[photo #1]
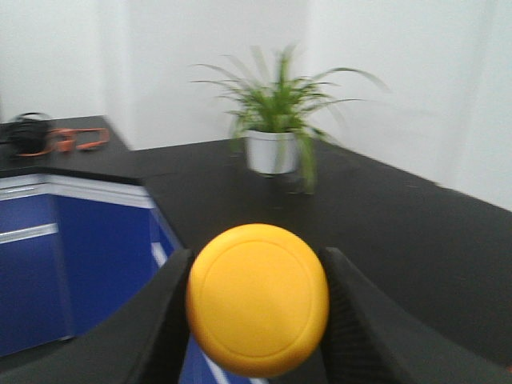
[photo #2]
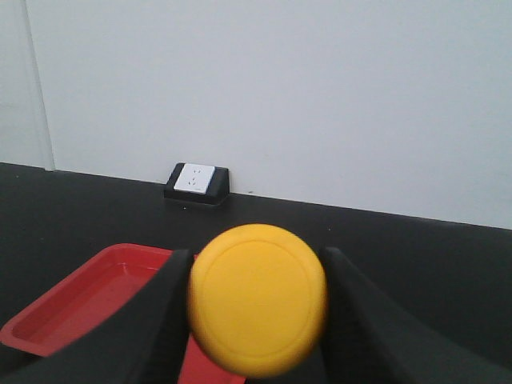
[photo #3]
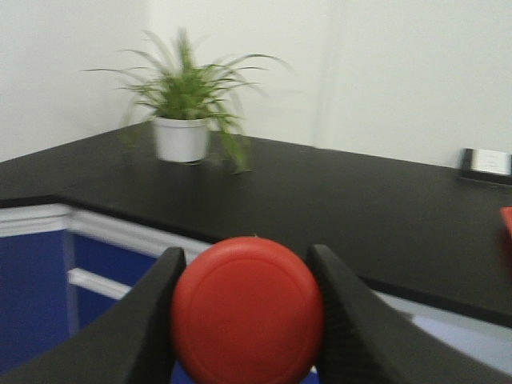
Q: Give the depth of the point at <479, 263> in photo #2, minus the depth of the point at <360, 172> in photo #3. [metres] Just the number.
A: -0.35
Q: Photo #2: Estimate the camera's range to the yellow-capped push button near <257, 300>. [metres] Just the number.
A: 0.09
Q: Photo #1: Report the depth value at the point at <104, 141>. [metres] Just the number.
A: 1.46
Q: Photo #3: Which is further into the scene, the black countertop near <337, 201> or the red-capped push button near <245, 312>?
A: black countertop
